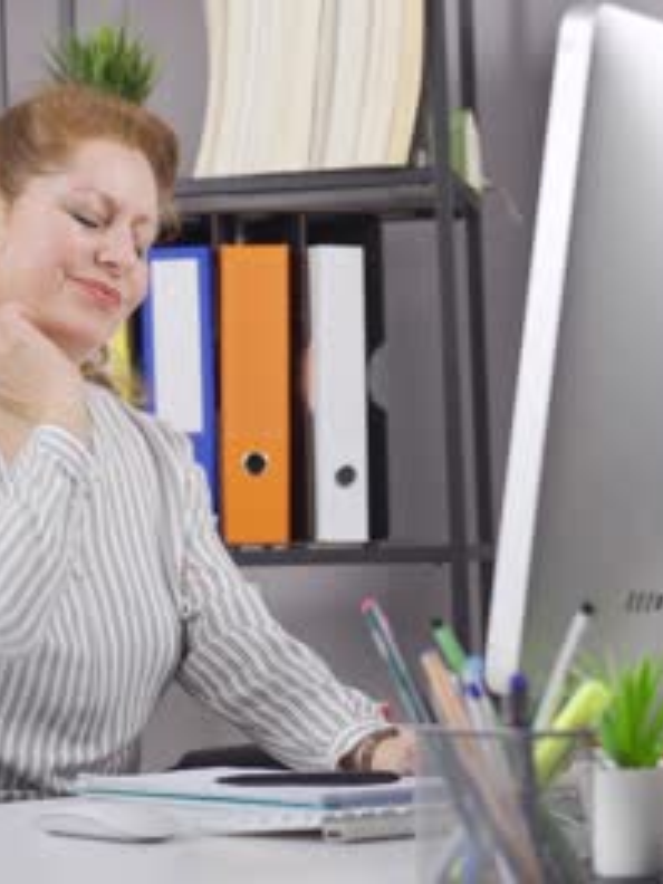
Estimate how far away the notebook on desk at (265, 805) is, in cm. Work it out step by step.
Edge pixels: (78, 795), (413, 809)
Actual size parallel to the image plane ≈ 22.5 cm
Size in the image = √((413 - 78)² + (809 - 795)²) = 335 px
Focal length ≈ 3240 px
Distance from the camera = focal length · actual size / size in the image = 3240 · 22.5 / 335 = 217.6 cm
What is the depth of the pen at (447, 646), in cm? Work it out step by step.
Edge pixels: (433, 619), (463, 674)
Actual size parallel to the image plane ≈ 3.3 cm
Size in the image = √((463 - 433)² + (674 - 619)²) = 63 px
Distance from the camera = focal length · actual size / size in the image = 3240 · 3.3 / 63 = 169.7 cm
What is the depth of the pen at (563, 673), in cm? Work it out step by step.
Edge pixels: (586, 601), (539, 730)
Actual size parallel to the image plane ≈ 7.0 cm
Size in the image = √((586 - 539)² + (730 - 601)²) = 137 px
Distance from the camera = focal length · actual size / size in the image = 3240 · 7.0 / 137 = 165.5 cm
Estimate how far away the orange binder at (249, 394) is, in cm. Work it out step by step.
Edge pixels: (255, 244), (253, 545)
Actual size parallel to the image plane ≈ 30.7 cm
Size in the image = √((255 - 253)² + (545 - 244)²) = 301 px
Distance from the camera = focal length · actual size / size in the image = 3240 · 30.7 / 301 = 330.5 cm
